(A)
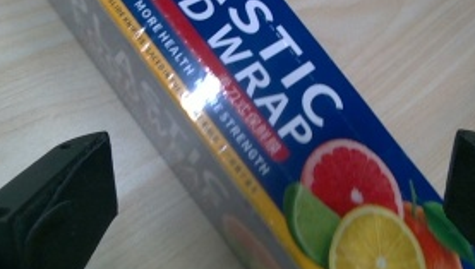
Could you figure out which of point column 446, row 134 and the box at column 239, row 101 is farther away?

point column 446, row 134

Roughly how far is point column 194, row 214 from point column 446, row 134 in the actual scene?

5.3 inches

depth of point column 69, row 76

5.8 inches

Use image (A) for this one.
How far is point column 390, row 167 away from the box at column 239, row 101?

2.0 inches

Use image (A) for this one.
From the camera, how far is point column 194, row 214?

5.7 inches

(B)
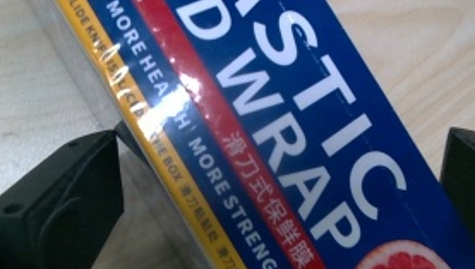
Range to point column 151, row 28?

2.7 inches

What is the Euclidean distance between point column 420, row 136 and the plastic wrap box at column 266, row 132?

4.0 inches

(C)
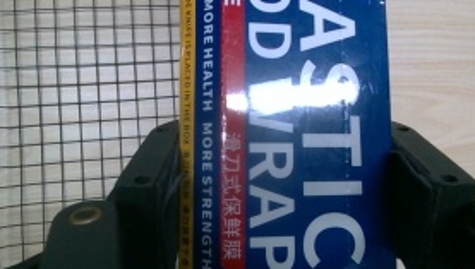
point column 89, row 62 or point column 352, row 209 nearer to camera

point column 352, row 209

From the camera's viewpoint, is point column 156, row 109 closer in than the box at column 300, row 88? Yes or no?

no

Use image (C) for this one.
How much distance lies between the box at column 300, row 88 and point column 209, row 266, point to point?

1.7 inches

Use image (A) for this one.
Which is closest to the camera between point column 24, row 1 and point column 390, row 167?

point column 390, row 167

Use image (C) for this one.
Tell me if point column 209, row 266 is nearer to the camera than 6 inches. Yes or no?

yes

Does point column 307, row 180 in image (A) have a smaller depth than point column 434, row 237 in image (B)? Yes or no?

no

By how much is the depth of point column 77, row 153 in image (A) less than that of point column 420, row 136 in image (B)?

2.6 inches

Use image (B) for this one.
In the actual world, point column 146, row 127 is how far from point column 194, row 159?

0.4 inches

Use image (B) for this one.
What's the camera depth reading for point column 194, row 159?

2.6 inches

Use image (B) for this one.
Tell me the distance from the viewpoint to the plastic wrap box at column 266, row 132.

2.7 inches

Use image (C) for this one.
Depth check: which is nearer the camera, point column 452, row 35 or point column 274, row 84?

point column 274, row 84

